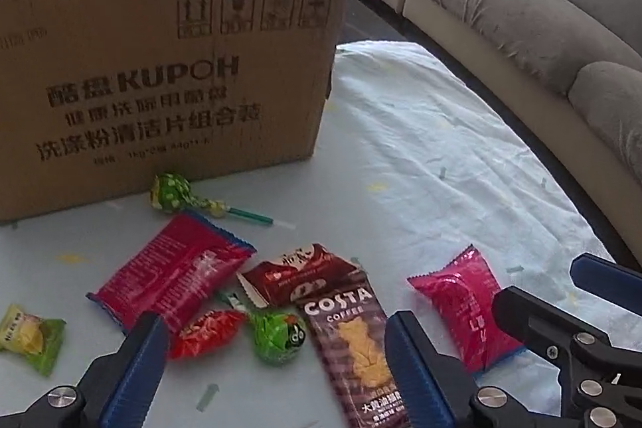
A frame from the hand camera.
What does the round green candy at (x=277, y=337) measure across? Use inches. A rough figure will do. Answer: Maybe 1 inch.
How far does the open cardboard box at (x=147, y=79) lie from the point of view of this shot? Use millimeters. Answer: 195 millimeters from the camera.
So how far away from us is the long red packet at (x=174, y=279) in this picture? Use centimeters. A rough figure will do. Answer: It's 20 centimeters away.
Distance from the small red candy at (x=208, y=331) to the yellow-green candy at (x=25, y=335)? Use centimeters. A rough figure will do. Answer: 10 centimeters or so.
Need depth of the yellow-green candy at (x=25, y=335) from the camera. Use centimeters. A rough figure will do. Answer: 17 centimeters.
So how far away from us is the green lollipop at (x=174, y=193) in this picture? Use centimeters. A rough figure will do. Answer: Depth: 24 centimeters.
